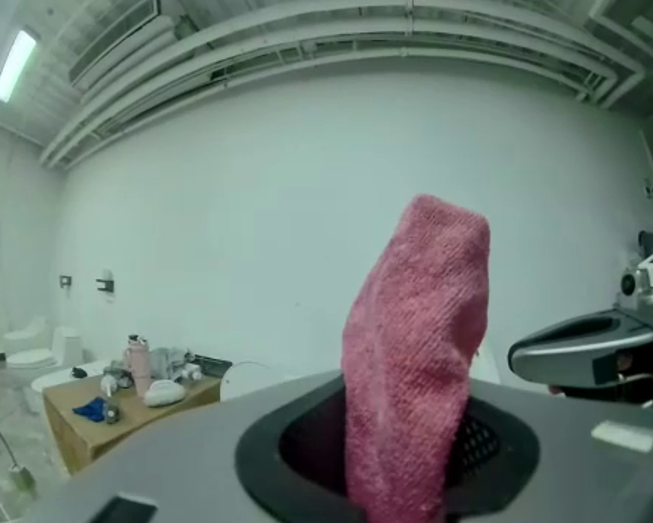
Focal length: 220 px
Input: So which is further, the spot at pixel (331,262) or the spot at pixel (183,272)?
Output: the spot at pixel (183,272)
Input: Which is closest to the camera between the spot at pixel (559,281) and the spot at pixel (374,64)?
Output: the spot at pixel (559,281)
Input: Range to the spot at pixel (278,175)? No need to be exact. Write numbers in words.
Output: one hundred twenty-one centimetres
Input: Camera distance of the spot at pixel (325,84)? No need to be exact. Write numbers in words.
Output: one hundred twenty-two centimetres
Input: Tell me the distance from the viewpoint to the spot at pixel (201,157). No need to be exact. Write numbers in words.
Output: one hundred thirty-nine centimetres
